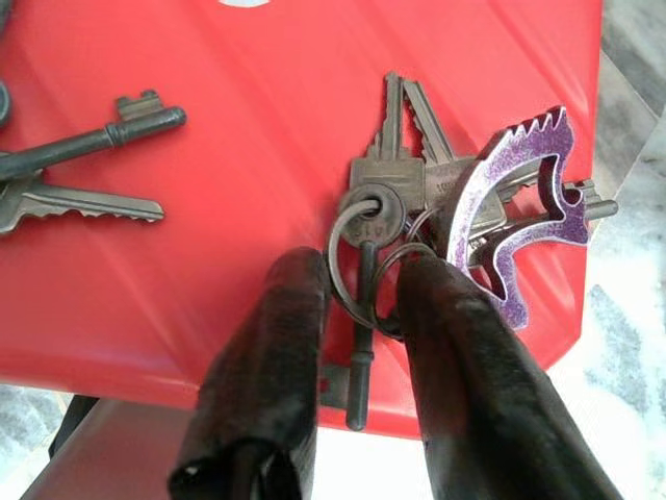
Would you say the spot at pixel (209, 305) lies more than 200 millimetres from where the camera is?
no
closest to cam between the spot at pixel (379, 325) and the spot at pixel (590, 100)?
spot at pixel (379, 325)
How far does the spot at pixel (33, 115) lie from the point of view of this shot (mm)?
100
